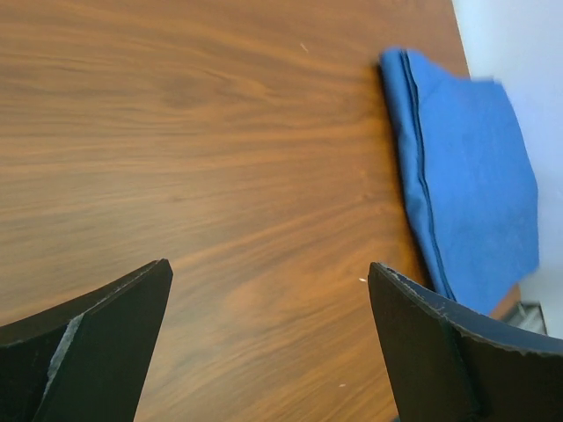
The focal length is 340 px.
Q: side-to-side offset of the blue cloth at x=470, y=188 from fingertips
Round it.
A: Right by 0.26 m.
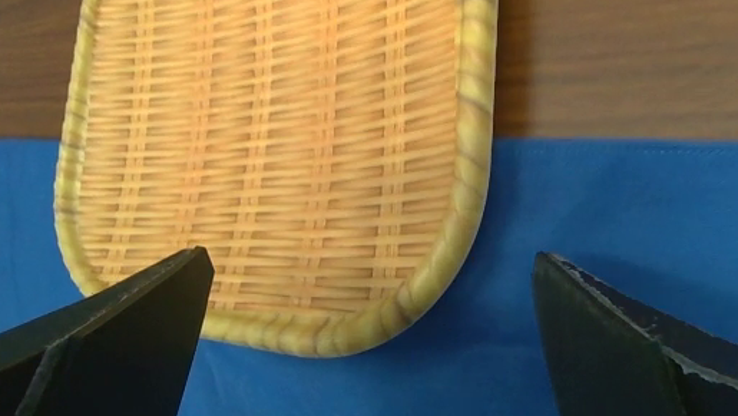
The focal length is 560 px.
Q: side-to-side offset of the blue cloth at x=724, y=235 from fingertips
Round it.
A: Right by 0.10 m.
